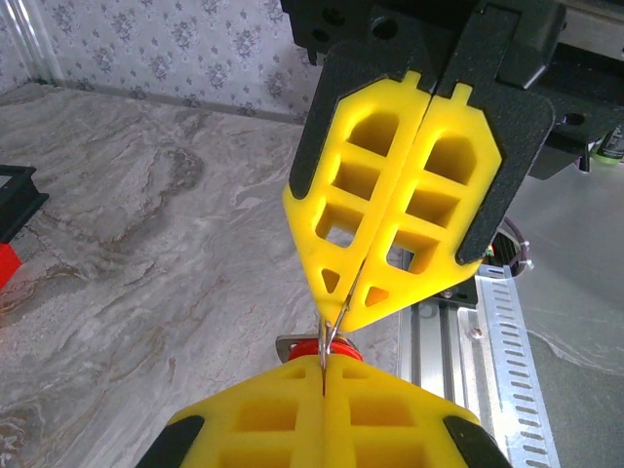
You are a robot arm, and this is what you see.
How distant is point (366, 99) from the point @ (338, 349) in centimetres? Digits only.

6.1

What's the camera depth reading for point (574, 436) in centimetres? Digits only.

31.7

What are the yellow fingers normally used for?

Gripping

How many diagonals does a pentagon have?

A pentagon has five diagonals.

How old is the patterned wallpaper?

The photo can't show how old the wallpaper is.

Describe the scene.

Two pairs of yellow fingers with hollow cutouts meet near a small red and metal object, above a grey marbled surface. A slotted metal strip and rail run along the right, and a wall with a floral pattern is at the back. Part of a black and red object shows at the left edge.

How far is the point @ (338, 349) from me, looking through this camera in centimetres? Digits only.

9.7

